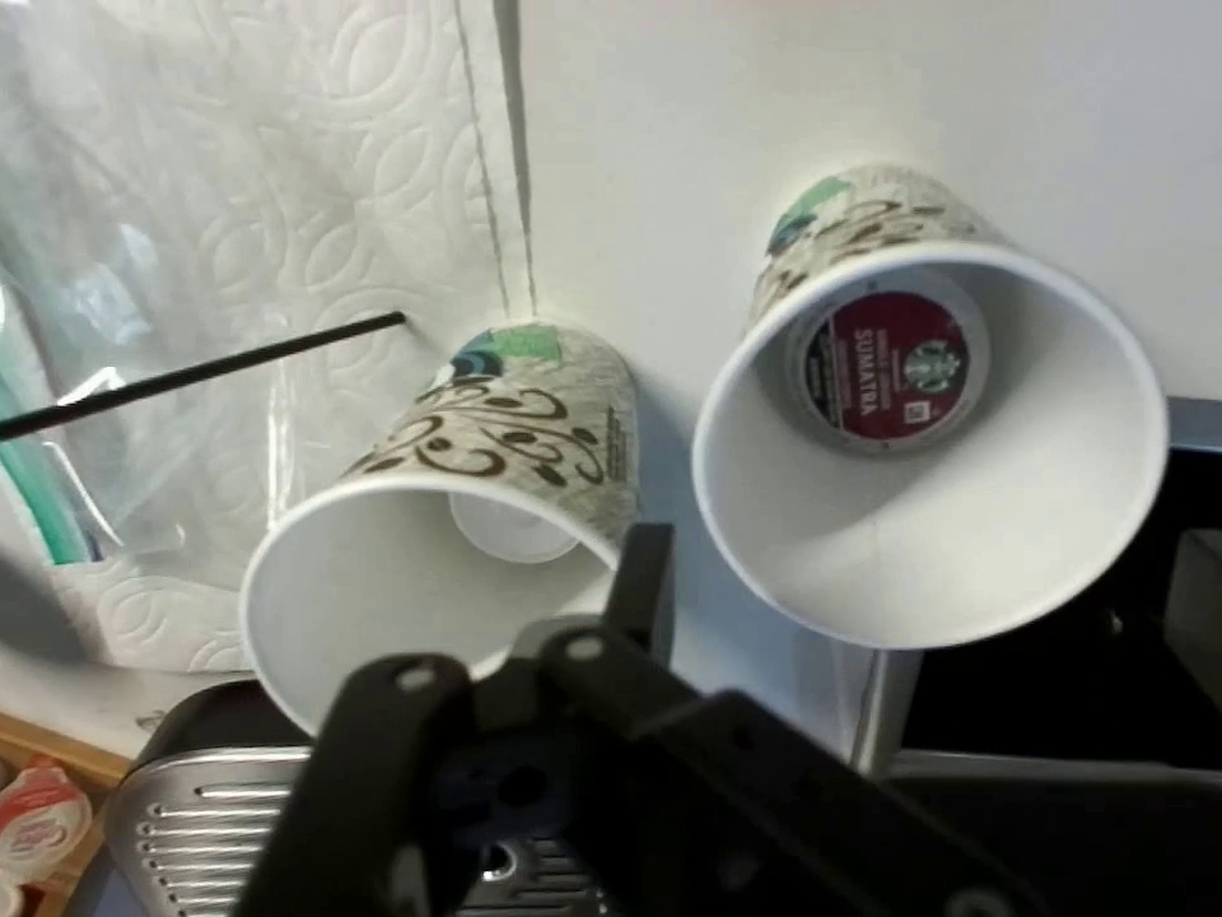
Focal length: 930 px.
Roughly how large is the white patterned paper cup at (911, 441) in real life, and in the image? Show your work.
Real size ≈ 8.5 cm
Endpoints: (789, 614), (1038, 263)
Size in pixels = sqrt((1038 - 789)^2 + (614 - 263)^2) = 430 px
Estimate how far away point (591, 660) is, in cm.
11.3
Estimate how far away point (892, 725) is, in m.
0.369
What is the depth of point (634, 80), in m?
0.247
